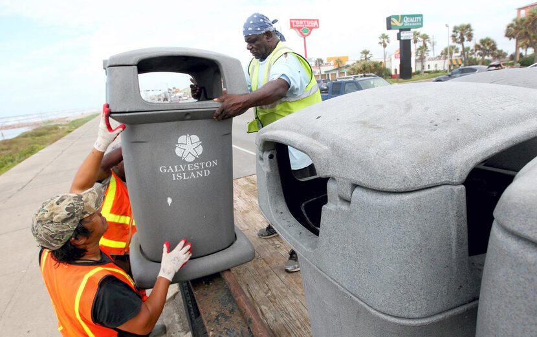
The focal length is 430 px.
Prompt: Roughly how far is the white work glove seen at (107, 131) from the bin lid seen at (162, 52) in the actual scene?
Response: 0.42 m

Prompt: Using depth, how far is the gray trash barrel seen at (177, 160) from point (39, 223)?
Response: 0.59 m

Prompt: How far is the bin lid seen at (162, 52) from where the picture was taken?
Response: 1.86 m

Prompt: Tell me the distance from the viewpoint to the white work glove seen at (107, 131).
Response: 1.91 m

